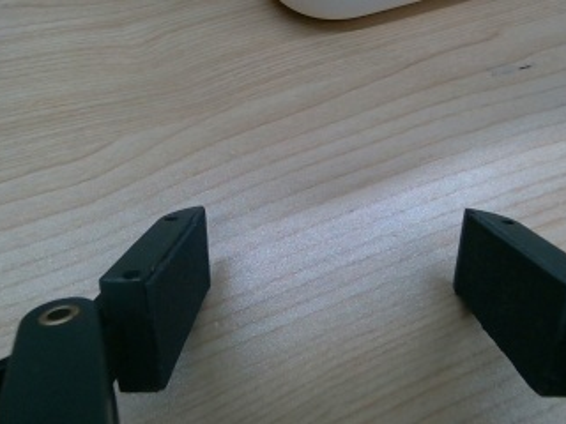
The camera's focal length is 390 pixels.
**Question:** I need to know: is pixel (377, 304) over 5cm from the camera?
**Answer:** Yes

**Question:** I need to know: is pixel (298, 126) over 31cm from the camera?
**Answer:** No

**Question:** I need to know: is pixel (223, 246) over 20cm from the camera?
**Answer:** No

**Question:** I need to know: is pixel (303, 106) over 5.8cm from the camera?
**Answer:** Yes

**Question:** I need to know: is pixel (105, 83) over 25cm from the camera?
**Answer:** No

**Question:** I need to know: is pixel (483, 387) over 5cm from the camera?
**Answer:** Yes

